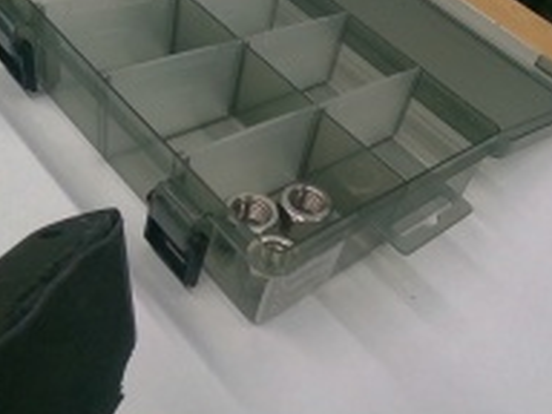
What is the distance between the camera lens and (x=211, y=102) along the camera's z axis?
27.6 cm

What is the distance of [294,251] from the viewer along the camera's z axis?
0.635 ft

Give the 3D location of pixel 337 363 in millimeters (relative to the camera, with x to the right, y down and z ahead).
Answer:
(22, 53, 214)

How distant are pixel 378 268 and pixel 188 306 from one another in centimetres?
7.6

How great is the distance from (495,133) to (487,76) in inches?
4.36

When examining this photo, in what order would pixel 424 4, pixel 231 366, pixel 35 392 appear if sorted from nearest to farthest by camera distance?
pixel 35 392 → pixel 231 366 → pixel 424 4

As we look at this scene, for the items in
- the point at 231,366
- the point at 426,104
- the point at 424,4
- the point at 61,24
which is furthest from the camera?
the point at 424,4

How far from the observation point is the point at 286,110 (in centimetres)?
26.2

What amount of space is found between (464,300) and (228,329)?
0.095 meters

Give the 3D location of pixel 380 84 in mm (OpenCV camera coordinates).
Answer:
(46, -53, 265)

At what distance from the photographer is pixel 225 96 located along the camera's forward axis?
0.280 meters

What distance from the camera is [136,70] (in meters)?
0.238

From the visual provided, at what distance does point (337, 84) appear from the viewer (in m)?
0.325

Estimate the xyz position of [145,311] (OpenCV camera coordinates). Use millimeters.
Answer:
(-42, 35, 216)

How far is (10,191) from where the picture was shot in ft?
0.790

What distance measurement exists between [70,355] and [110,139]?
0.584 feet

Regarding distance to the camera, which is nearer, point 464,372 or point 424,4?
point 464,372

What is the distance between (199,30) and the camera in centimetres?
28.4

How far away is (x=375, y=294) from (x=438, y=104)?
0.096m

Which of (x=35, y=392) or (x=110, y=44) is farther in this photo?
(x=110, y=44)

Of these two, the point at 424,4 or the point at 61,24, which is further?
the point at 424,4

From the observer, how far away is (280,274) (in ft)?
0.635

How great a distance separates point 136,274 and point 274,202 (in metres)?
0.064
